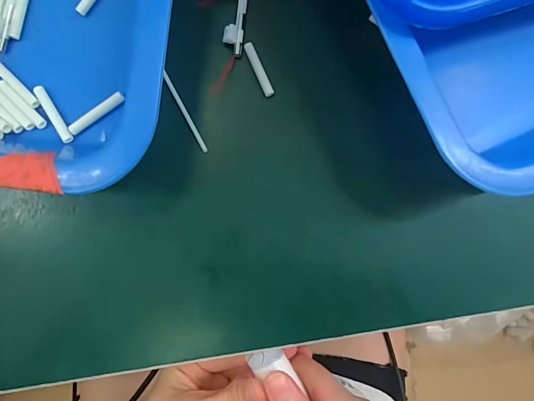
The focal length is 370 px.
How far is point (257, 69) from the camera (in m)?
0.197
